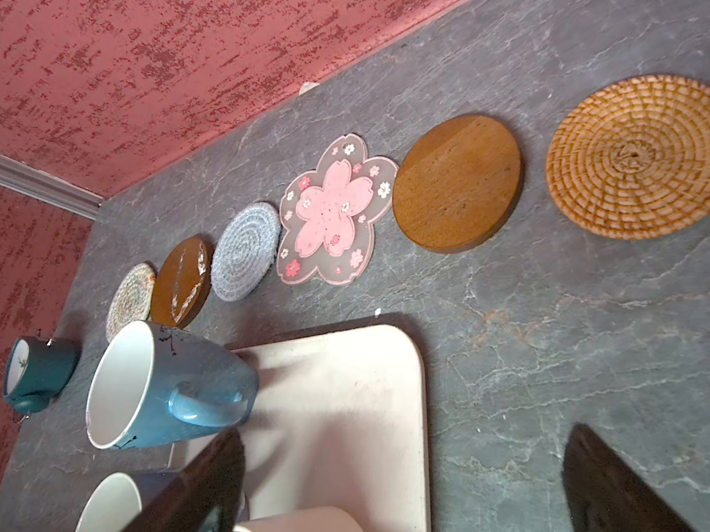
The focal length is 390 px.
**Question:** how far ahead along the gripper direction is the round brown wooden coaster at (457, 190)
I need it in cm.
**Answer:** 22.3 cm

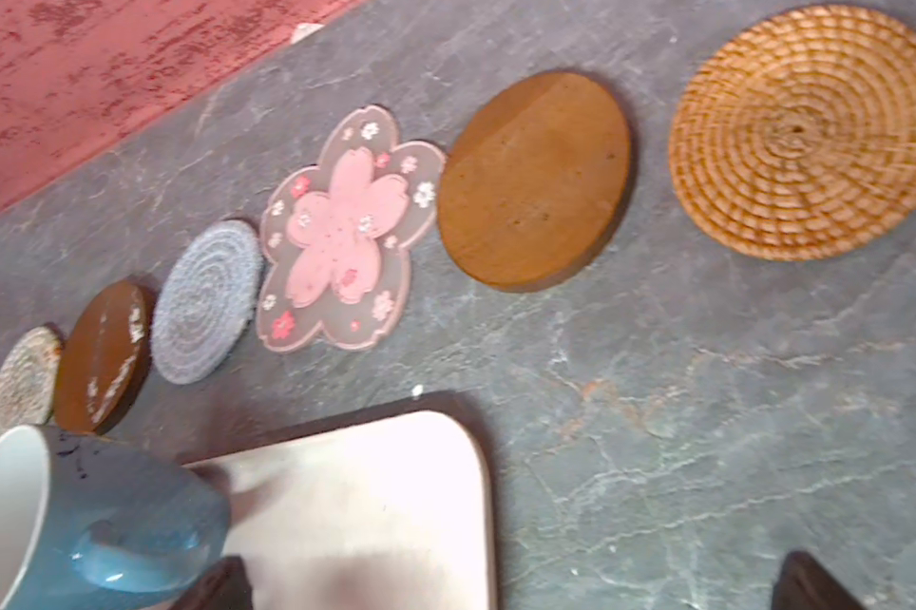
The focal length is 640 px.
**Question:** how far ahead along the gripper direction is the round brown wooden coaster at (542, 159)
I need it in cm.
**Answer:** 23.9 cm

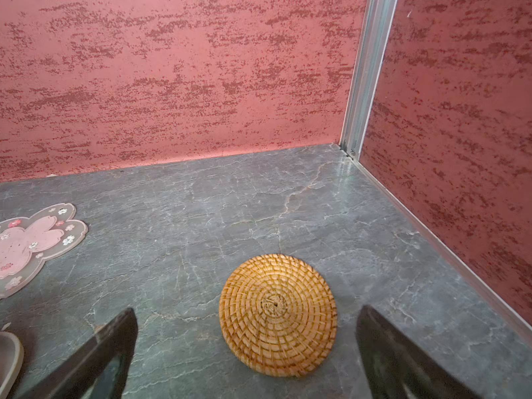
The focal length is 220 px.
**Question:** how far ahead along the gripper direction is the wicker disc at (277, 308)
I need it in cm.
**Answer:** 7.9 cm

